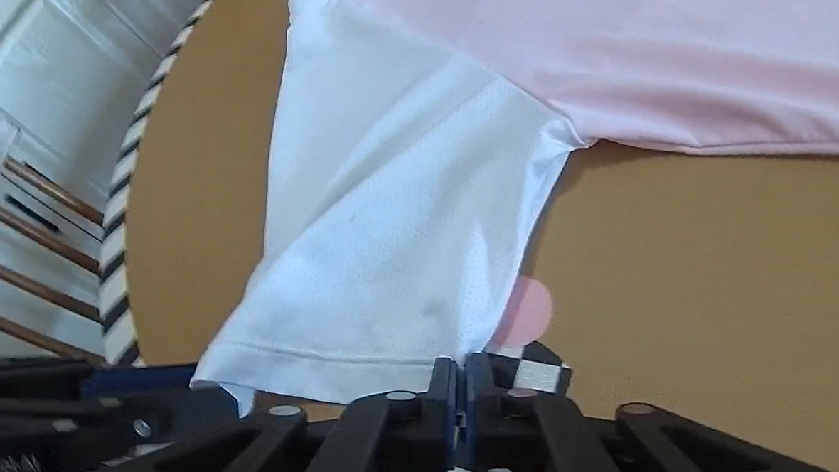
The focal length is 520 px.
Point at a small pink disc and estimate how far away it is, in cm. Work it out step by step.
Position in the image: (528, 314)
Endpoints: (504, 311), (546, 329)
Span in pixels = √((546 - 504)² + (329 - 311)²) = 46 px
Actual span ≈ 1.7 cm
Depth = focal length × actual span / span in pixels = 520 × 1.7 / 46 = 19.2 cm
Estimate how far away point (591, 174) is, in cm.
21.2
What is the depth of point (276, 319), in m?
0.182
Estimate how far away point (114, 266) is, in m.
0.329
